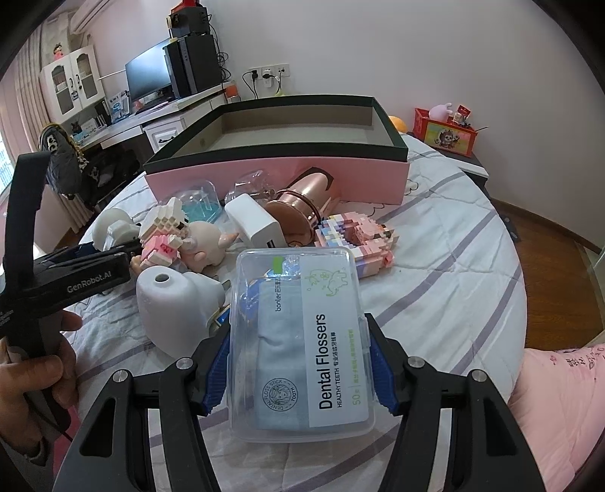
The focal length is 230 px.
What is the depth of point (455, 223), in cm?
18.3
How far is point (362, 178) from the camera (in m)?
0.192
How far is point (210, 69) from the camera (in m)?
0.932
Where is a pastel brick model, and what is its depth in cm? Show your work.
Location: (370, 241)
Opposite edges: (327, 218), (392, 265)
Apparent span = √((392 − 327)² + (265 − 218)²) = 80 px
Physical span ≈ 5.7 cm
Distance from the camera = focal length × physical span / apparent span = 230 × 5.7 / 80 = 16.4 cm
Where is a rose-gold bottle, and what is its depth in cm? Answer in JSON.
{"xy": [299, 207], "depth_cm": 16.1}
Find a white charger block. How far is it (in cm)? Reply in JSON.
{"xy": [257, 228], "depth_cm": 15.0}
